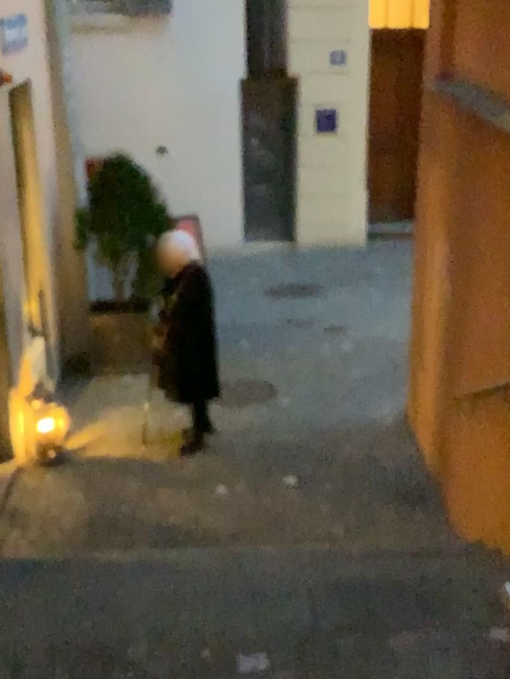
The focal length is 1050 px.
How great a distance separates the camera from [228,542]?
4320mm

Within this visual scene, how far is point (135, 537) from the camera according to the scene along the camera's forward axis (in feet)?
14.4

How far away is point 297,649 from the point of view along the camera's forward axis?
3499 millimetres

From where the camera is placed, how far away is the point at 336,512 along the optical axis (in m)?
4.57

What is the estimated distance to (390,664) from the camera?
339 cm

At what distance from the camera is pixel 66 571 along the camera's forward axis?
4096 millimetres

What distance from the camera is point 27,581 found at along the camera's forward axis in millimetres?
4029

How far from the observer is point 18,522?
4.60 m
